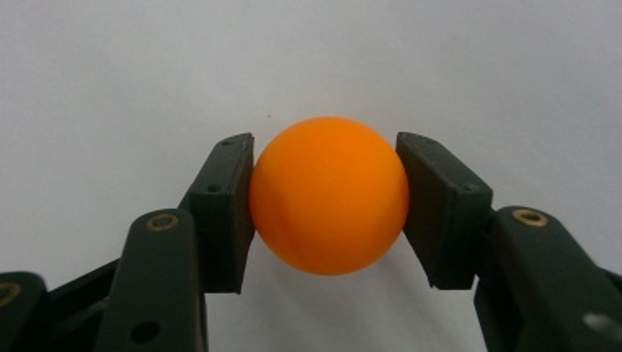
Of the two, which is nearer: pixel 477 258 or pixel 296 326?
pixel 477 258

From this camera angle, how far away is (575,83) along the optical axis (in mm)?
137

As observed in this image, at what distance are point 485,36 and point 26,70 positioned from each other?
0.609 feet

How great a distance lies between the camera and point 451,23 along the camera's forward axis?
0.458 feet

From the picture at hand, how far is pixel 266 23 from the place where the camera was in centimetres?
14.1

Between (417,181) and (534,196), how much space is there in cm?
6.9

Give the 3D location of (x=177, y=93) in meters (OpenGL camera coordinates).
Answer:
(-0.053, 0.033, -0.139)

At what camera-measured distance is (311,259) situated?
89 mm

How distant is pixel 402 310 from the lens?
0.130 m

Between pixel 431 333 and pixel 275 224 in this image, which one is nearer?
pixel 275 224

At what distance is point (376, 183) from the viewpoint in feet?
0.287

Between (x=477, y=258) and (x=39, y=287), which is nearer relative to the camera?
(x=39, y=287)

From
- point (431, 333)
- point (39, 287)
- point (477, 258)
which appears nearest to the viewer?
point (39, 287)

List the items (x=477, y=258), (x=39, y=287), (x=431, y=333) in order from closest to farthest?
(x=39, y=287) → (x=477, y=258) → (x=431, y=333)

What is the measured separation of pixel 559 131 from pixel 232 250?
129mm

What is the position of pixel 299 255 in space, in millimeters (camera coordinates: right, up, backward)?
(-3, -20, -89)

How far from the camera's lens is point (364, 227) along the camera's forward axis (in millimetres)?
86

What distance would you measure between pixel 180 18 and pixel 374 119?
0.089 m

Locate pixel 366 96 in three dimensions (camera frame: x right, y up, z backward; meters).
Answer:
(0.021, 0.031, -0.138)

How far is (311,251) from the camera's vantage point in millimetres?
88

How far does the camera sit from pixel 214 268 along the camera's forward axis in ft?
0.262

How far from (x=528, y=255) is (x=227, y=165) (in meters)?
0.066

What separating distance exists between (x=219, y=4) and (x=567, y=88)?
140mm
